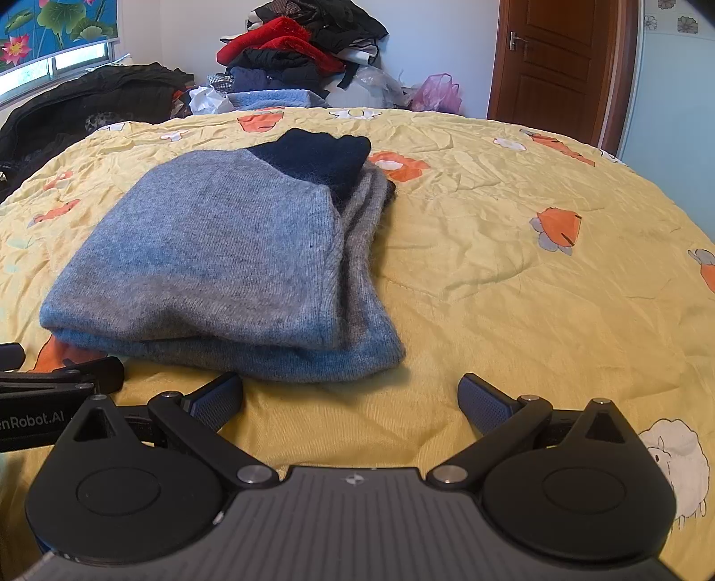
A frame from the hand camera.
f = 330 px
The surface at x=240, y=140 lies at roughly 0.459 m from the camera.
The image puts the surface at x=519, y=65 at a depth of 1.630 m.
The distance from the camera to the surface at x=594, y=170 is 0.444 m.
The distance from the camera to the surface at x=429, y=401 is 0.148 m.
